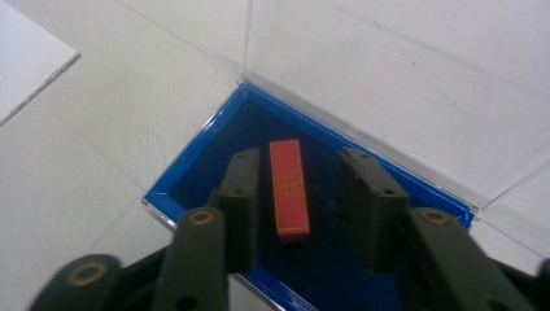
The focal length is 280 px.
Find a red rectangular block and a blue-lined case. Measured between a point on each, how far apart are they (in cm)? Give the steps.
Red rectangular block: pixel (288, 188), depth ≈ 9.7 cm
Blue-lined case: pixel (213, 139), depth ≈ 14.9 cm
Offset in the image plane ≈ 4.2 cm
Depth offset = 14.9 - 9.7 = 5.2 cm
Total distance = sqrt(offset in the image plane^2 + depth offset^2) = sqrt(4.2^2 + 5.2^2) = 6.7 cm
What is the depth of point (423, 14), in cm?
19.2
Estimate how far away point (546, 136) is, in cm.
15.5
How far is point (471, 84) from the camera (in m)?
0.17
